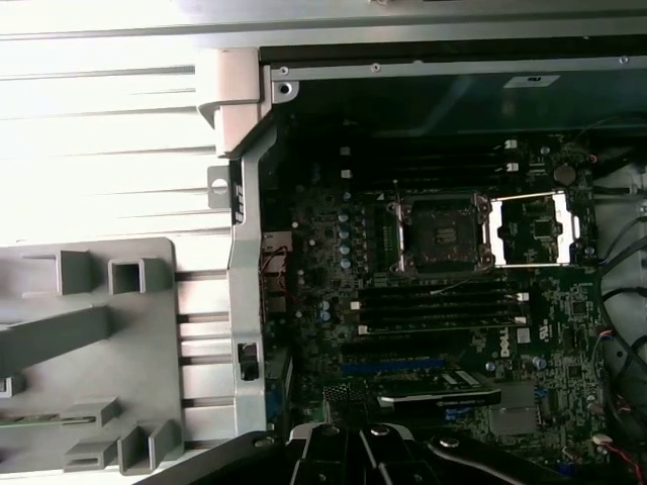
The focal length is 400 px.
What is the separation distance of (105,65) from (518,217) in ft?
1.372

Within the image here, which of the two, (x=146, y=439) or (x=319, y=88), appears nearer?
(x=319, y=88)

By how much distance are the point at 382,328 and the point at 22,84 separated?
1.356ft

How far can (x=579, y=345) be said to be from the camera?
36.4cm

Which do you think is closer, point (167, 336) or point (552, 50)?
point (552, 50)

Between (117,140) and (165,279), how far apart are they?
5.58 inches

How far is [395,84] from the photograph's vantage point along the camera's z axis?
23.1cm

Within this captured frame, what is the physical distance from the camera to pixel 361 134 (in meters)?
0.351

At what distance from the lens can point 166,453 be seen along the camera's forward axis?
351 millimetres

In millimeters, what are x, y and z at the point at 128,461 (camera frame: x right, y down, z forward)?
(-162, 181, 334)

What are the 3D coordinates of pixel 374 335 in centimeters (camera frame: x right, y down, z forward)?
(4.7, 8.0, 35.8)

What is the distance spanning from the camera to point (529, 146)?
0.368m

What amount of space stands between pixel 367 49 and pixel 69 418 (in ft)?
1.241

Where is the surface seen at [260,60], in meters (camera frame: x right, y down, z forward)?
(-0.033, -0.100, 0.214)

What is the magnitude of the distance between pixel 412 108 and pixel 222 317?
0.247m

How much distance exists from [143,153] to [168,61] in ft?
0.306

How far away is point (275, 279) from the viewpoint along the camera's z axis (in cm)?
34.4

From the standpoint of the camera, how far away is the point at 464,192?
360 millimetres

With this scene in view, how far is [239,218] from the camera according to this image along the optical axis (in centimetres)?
22.7

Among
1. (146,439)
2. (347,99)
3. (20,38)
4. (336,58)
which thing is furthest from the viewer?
(20,38)

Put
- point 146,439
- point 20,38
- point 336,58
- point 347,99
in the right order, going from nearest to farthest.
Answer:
point 336,58 < point 347,99 < point 146,439 < point 20,38

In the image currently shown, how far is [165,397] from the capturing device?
370mm

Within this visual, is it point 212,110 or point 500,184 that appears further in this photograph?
point 500,184
